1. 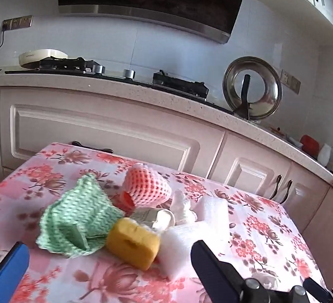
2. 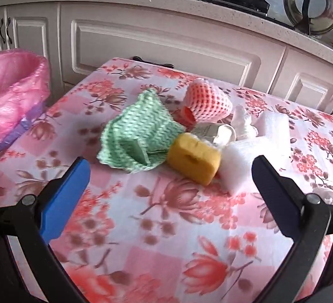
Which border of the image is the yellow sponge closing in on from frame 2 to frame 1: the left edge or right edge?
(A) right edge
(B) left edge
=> B
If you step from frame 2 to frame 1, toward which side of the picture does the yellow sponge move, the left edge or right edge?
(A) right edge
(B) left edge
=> B
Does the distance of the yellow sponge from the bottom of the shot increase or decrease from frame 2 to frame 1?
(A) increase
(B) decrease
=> B
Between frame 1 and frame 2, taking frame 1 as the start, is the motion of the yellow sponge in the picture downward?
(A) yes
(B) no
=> B
